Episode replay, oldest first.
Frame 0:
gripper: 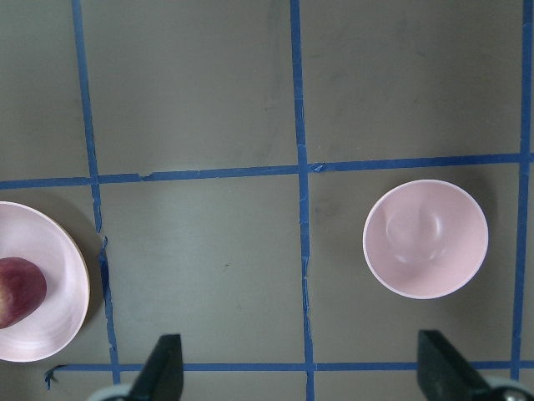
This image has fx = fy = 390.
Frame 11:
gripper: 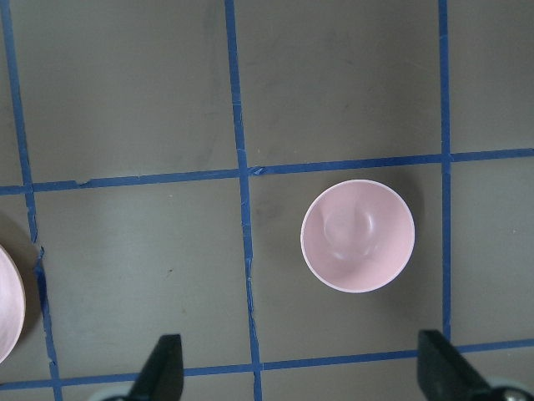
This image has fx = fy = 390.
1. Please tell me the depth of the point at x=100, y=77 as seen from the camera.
approximately 41.9 centimetres
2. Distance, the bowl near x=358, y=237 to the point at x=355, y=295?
approximately 7.5 centimetres
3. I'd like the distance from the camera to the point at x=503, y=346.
approximately 47.8 centimetres
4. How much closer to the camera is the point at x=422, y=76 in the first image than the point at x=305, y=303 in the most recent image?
6.0 centimetres
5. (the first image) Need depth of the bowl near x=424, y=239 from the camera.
approximately 42.2 centimetres
